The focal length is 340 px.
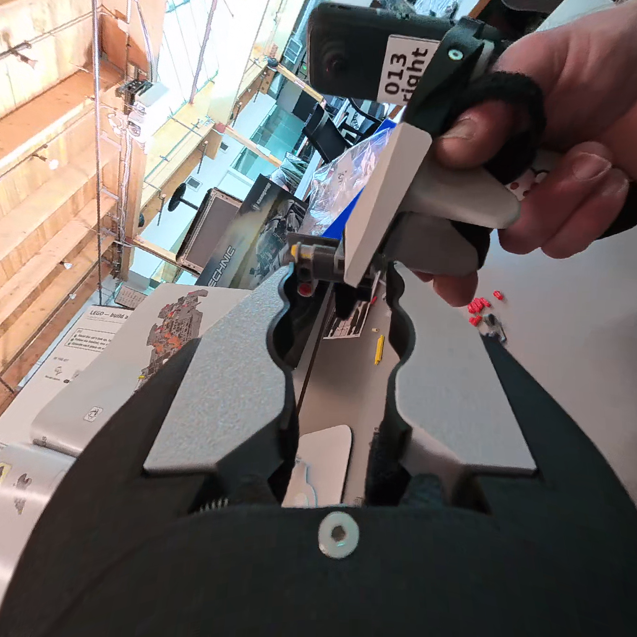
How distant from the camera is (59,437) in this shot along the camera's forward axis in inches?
15.70

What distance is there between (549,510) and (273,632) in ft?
0.148

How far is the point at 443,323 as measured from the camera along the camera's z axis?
3.76 inches

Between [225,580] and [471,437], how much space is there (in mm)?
48

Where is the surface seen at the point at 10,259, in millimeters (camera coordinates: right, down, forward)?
(-4114, -835, 4863)

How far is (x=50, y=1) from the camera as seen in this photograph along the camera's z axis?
3119mm

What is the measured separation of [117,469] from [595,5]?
24.78 inches

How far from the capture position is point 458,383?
7.7 centimetres

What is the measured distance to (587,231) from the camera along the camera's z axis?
14.9 centimetres

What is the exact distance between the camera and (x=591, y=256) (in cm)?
23.7

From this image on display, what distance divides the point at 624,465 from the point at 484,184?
0.553 feet

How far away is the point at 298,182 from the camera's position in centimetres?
385.7

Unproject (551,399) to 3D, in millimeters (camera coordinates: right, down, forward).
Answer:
(52, 18, 72)

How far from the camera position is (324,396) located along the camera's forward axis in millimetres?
548

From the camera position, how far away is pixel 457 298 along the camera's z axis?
15.7cm

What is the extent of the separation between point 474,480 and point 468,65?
0.492ft

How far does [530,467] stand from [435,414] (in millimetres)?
19

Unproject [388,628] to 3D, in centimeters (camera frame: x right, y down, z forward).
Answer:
(0.9, 3.7, 4.3)
